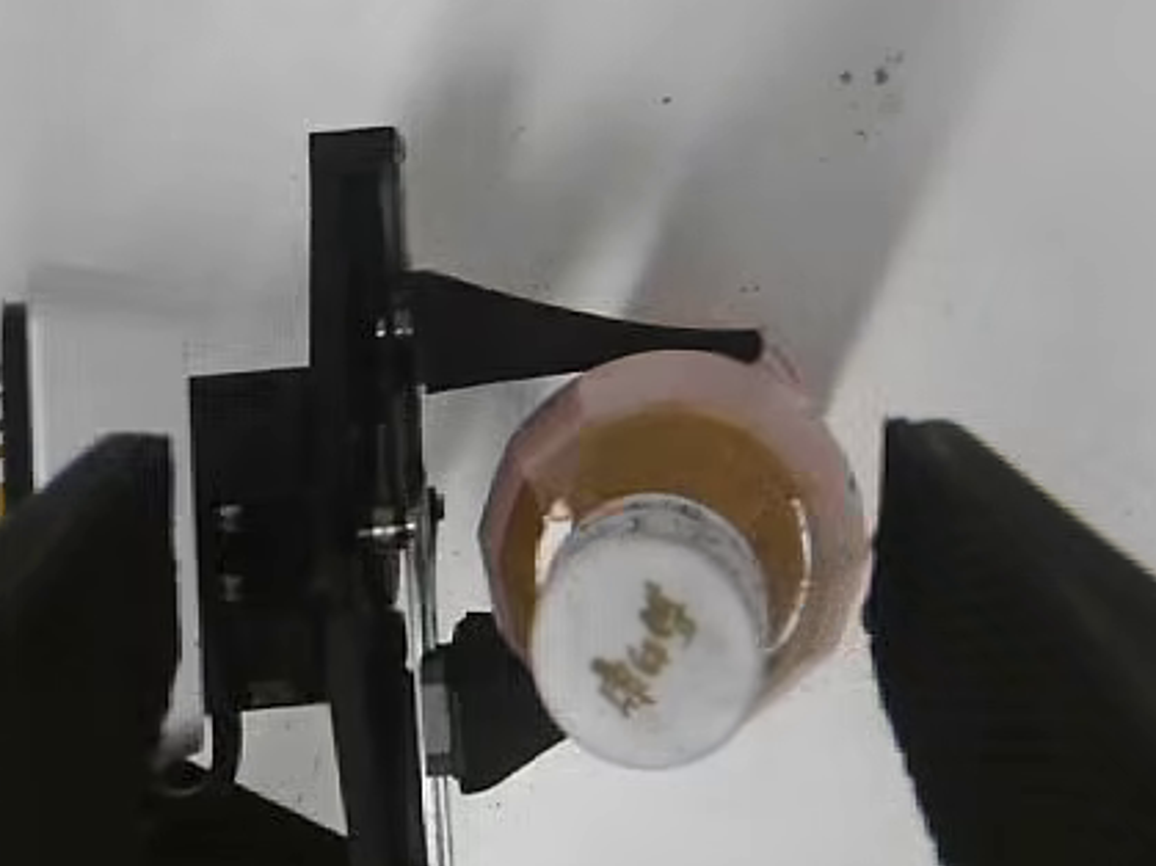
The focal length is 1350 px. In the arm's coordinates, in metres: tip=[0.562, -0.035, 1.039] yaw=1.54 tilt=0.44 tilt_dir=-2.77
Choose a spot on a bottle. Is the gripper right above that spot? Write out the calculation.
Bottle: at (674, 530)
Spot straight below the gripper: (628, 381)
Error right in the picture ~ 0.010 m
Error up in the picture ~ -0.012 m
Picture right, in the arm's axes = (cos(yaw), sin(yaw)) = (cos(1.54), sin(1.54)) = (0.031, 1.000)
Picture up, in the arm's axes = (-sin(yaw), cos(yaw)) = (-1.000, 0.031)
Move = error right * picture right + error up * picture up = 0.010 * (0.031, 1.000) + (-0.012) * (-1.000, 0.031) = (0.012, 0.010) m
New position = tip + move = (0.562, -0.035) + (0.012, 0.010) = (0.574, -0.025) m
Length of the move = sqrt(0.012**2 + 0.010**2) = 0.016 m
Lined up (within 0.02 m)? 0.016 < 0.02, so yes
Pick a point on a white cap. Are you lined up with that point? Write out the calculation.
White cap: at (649, 632)
Spot straight below the gripper: (628, 381)
Error right in the picture ~ 0.008 m
Error up in the picture ~ -0.023 m
Picture right, in the arm's axes = (cos(yaw), sin(yaw)) = (cos(1.54), sin(1.54)) = (0.031, 1.000)
Picture up, in the arm's axes = (-sin(yaw), cos(yaw)) = (-1.000, 0.031)
Move = error right * picture right + error up * picture up = 0.008 * (0.031, 1.000) + (-0.023) * (-1.000, 0.031) = (0.023, 0.007) m
New position = tip + move = (0.562, -0.035) + (0.023, 0.007) = (0.585, -0.028) m
Length of the move = sqrt(0.023**2 + 0.007**2) = 0.024 m
Lined up (within 0.02 m)? 0.024 >= 0.02, so no
